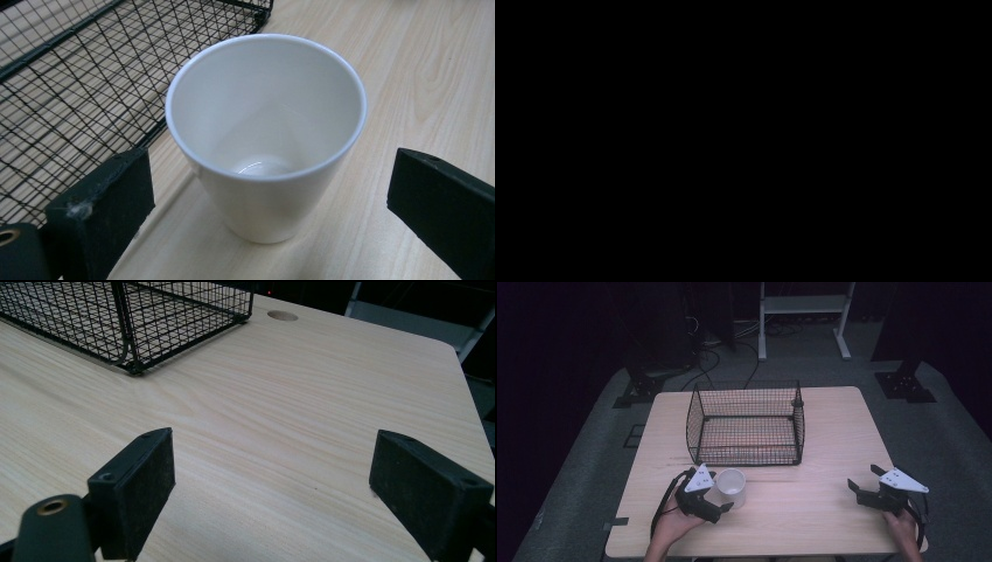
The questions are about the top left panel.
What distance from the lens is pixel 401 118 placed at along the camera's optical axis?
0.207m

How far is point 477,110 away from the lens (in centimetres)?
20.7

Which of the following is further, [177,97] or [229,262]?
[229,262]

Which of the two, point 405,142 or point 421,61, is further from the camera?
point 421,61

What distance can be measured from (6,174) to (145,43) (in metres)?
0.180

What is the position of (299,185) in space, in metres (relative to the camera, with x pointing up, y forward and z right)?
(-0.014, 0.080, 0.016)

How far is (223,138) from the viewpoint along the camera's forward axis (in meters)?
0.148

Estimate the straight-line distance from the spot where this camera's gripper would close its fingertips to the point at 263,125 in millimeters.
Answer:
45

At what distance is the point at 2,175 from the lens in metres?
0.198

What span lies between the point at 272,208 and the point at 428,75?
0.226 meters

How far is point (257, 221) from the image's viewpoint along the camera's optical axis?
11.2cm

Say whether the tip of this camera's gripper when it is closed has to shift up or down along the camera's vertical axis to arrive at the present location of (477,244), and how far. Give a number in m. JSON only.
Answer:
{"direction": "down", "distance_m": 0.019}

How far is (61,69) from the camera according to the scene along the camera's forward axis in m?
0.270

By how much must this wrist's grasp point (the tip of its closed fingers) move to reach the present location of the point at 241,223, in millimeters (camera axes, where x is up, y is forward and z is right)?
(-33, 8, -12)

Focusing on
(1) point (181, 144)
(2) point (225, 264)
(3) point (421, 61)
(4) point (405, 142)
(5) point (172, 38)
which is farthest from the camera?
(5) point (172, 38)

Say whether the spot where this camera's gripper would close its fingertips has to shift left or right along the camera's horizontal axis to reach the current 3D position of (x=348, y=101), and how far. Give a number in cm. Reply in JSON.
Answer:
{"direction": "right", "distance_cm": 3.0}

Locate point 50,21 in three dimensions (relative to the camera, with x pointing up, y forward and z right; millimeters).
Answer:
(155, 329, -258)

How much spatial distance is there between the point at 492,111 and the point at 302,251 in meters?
0.196

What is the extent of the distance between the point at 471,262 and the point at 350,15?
0.976 feet

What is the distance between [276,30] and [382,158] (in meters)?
0.185

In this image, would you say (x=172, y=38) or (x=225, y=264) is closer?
(x=225, y=264)

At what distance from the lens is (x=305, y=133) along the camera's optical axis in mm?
146

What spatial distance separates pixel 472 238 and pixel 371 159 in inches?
5.07

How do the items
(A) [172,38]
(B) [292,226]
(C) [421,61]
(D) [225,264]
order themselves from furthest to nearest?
(A) [172,38] → (C) [421,61] → (D) [225,264] → (B) [292,226]

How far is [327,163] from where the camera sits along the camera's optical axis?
0.074 meters

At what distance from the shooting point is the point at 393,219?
0.163 m

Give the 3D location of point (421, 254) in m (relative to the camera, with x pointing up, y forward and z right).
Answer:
(-0.069, 0.150, 0.104)
